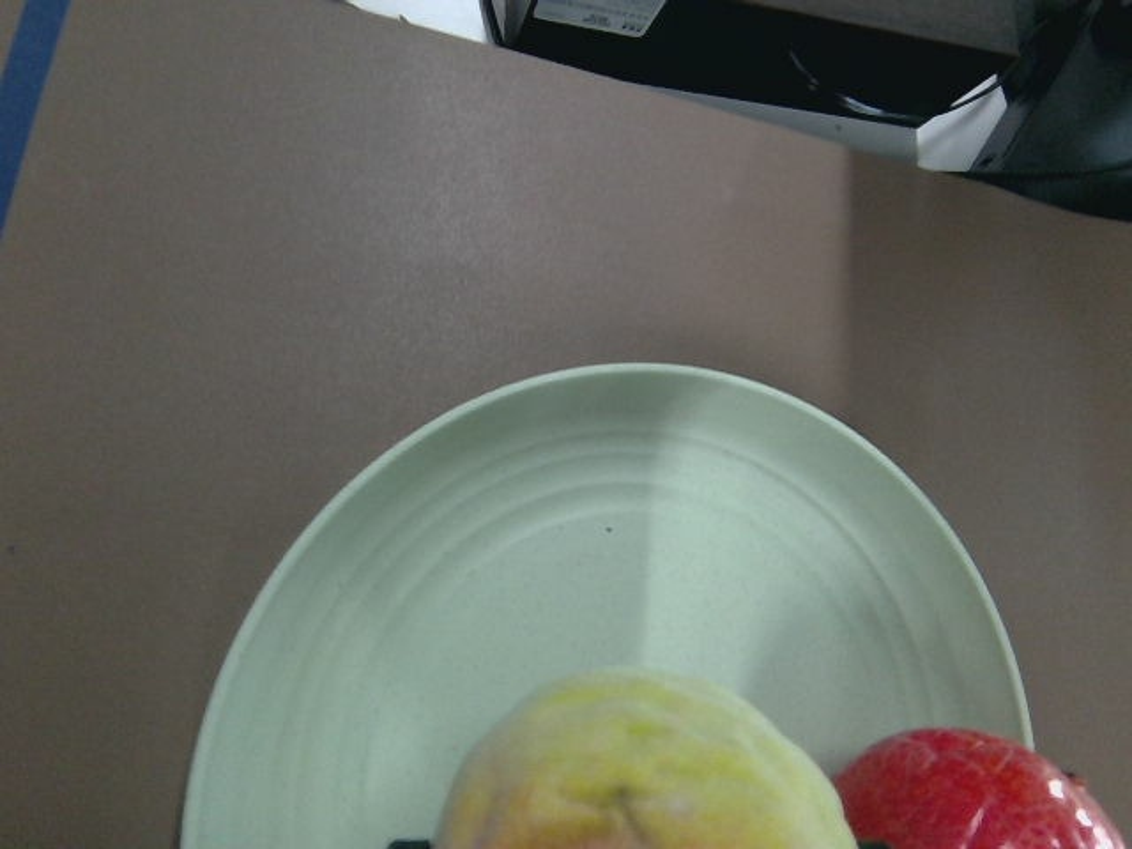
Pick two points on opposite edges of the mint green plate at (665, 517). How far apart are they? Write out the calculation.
True size: about 19.8 cm
Opposite edges: (231, 649), (950, 531)
Size in pixels = sqrt((950 - 231)^2 + (649 - 531)^2) = 729 px
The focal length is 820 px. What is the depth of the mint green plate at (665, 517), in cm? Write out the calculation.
Distance = focal length * true size / size in pixels = 820 * 19.8 / 729 = 22.3 cm
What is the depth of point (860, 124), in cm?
41.8
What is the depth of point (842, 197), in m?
0.289
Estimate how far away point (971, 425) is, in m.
0.290
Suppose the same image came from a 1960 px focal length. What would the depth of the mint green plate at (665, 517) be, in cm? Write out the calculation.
Distance = focal length * true size / size in pixels = 1960 * 19.8 / 729 = 53.2 cm
